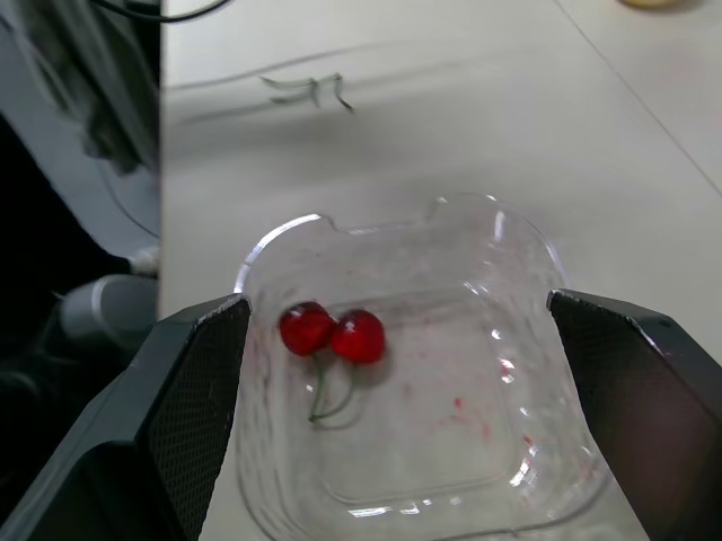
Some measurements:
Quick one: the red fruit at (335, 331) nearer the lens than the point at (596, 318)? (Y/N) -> N
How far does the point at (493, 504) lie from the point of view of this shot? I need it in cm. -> That's 22 centimetres.
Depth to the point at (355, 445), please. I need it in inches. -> The point at (355, 445) sits about 9 inches away.
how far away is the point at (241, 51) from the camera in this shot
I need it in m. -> Approximately 0.43 metres.
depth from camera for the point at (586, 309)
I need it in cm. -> The camera is 9 centimetres from the point at (586, 309).
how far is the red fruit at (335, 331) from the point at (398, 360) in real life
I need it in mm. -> Looks like 42 millimetres.
